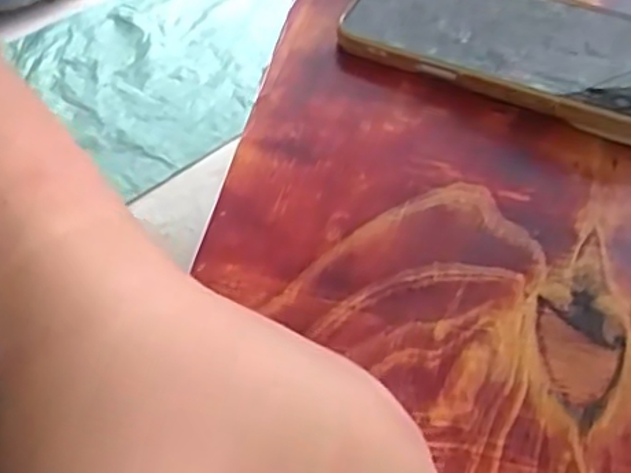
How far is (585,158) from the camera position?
1.042 feet

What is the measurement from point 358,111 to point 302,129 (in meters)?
0.027

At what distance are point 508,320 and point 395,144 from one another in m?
0.089

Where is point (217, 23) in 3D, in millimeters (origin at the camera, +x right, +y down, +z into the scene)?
(-182, -395, 1438)

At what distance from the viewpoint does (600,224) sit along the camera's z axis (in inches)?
11.61

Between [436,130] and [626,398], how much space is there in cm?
12.9

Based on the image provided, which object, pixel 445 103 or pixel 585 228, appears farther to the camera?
pixel 445 103

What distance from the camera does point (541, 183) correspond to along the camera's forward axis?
0.306 metres

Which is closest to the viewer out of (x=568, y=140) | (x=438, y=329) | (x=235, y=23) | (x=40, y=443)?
(x=40, y=443)

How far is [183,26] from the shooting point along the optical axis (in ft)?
4.793

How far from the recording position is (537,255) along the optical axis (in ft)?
0.932

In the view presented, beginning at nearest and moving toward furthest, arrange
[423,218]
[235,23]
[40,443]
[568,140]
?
1. [40,443]
2. [423,218]
3. [568,140]
4. [235,23]

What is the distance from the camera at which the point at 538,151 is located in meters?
0.318

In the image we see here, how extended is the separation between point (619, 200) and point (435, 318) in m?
0.096

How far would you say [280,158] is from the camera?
308 mm

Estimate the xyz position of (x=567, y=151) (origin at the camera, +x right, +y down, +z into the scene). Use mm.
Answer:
(104, -35, 319)

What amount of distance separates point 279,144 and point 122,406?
0.187 m

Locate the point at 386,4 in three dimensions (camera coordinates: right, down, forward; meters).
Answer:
(0.034, -0.111, 0.371)

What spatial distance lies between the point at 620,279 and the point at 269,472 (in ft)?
0.614

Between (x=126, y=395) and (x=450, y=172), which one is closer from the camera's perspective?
(x=126, y=395)

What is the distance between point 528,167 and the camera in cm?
31.1

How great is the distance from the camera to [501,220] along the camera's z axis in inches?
11.52

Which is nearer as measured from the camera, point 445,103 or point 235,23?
point 445,103
